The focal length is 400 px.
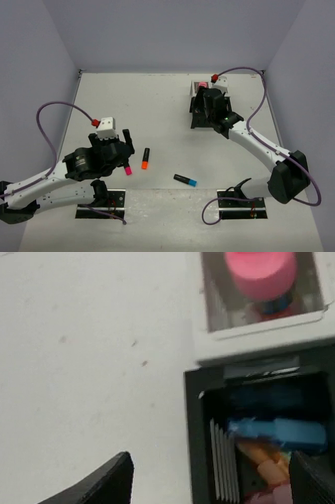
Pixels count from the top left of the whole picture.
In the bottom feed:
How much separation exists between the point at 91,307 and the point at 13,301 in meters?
0.112

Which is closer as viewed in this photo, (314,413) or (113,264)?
(314,413)

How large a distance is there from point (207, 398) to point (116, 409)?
18.3cm

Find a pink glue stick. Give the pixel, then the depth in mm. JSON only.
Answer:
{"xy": [260, 258], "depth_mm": 235}

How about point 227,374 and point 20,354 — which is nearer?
point 227,374

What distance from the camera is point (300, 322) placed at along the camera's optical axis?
0.233 m

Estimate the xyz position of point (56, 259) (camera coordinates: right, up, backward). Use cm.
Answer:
(-13.4, 14.4, -51.3)

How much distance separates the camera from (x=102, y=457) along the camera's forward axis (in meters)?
0.397

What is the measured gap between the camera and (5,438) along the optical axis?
0.446 m

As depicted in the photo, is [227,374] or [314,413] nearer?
[227,374]

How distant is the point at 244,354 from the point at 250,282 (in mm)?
44

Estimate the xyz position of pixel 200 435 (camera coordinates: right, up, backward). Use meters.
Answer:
(0.020, -0.034, -0.232)

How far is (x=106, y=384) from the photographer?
42.5 centimetres

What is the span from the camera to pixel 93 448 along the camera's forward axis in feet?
1.326

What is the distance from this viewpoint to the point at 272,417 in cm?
28.6

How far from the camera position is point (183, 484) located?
1.173 ft

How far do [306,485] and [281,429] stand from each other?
16.7 cm

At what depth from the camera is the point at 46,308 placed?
491mm
